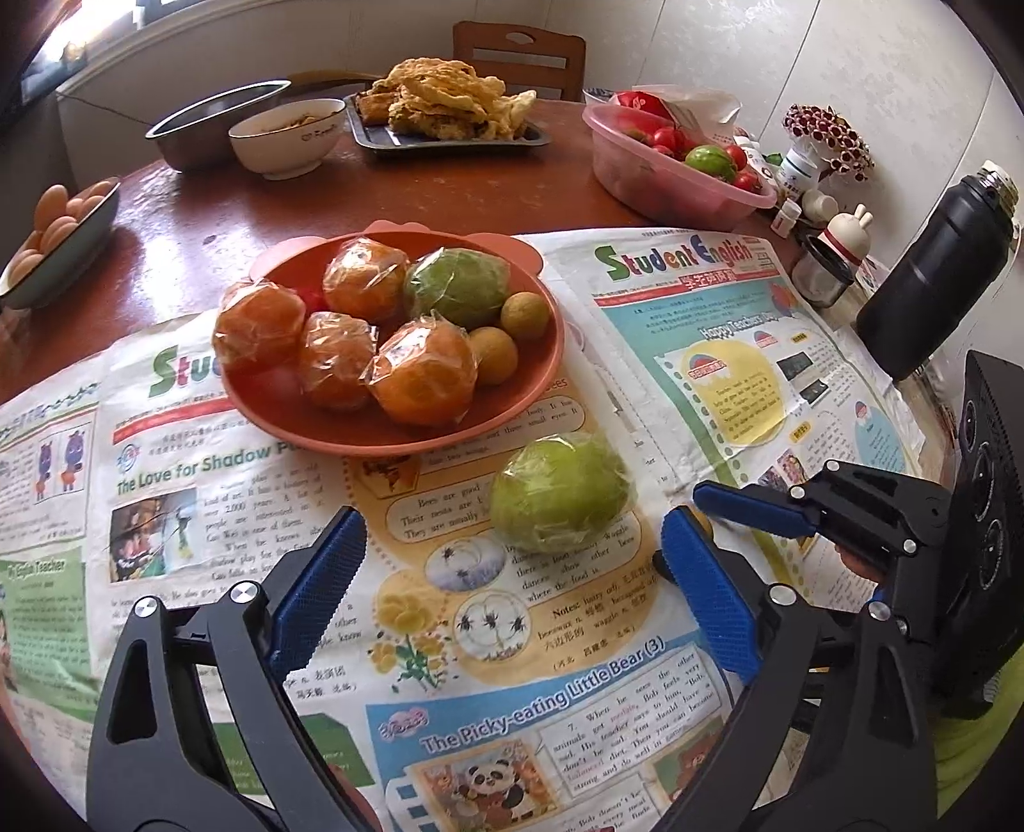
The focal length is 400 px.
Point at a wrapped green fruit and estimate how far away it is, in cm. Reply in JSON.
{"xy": [560, 491], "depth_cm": 12.1}
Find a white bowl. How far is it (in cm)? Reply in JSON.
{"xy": [288, 138], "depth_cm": 22.6}
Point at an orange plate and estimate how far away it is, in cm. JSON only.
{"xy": [391, 429], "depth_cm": 15.1}
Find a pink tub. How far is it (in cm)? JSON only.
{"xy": [666, 173], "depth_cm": 25.9}
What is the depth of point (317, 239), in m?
0.185
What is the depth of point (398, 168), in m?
0.301
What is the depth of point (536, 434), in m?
0.174
